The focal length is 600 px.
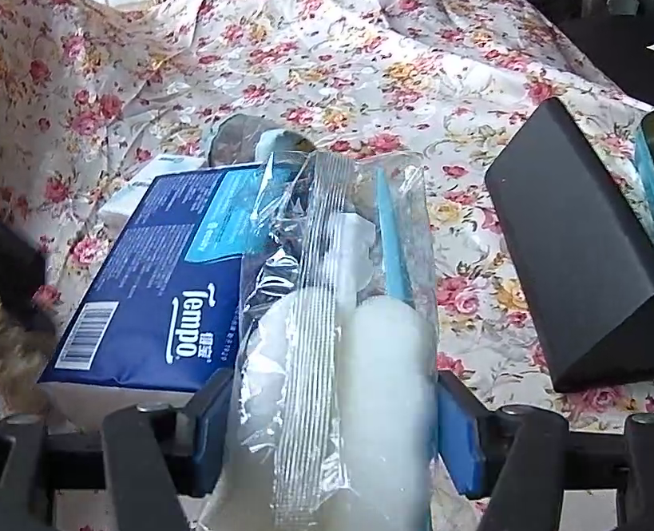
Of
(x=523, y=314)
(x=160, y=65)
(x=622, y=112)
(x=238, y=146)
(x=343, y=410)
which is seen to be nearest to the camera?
(x=343, y=410)

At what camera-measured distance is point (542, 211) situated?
0.944 feet

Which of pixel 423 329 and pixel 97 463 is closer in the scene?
pixel 97 463

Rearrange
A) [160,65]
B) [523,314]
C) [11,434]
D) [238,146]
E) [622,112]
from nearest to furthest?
1. [11,434]
2. [523,314]
3. [238,146]
4. [622,112]
5. [160,65]

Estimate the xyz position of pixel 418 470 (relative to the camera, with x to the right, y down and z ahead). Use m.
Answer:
(0.018, 0.042, 0.115)

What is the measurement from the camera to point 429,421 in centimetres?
12.2

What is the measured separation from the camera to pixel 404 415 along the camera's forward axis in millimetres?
121

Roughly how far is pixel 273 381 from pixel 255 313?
19 millimetres

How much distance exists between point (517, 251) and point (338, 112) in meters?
0.219

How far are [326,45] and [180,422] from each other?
52.1 centimetres

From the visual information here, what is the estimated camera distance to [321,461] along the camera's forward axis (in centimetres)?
11.6

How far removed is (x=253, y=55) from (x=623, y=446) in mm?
570

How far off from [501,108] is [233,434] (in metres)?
0.370

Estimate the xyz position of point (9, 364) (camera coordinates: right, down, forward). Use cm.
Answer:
(-17.4, 5.6, 29.2)

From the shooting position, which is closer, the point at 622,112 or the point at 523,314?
the point at 523,314

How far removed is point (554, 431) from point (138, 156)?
1.427 feet

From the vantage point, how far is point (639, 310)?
8.30 inches

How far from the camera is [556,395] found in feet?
0.807

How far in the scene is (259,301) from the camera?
140 mm

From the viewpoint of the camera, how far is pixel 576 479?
3.58 inches

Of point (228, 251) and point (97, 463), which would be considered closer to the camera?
point (97, 463)

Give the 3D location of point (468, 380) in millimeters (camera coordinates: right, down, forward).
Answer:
(64, 52, 262)

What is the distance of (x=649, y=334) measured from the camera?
0.723ft
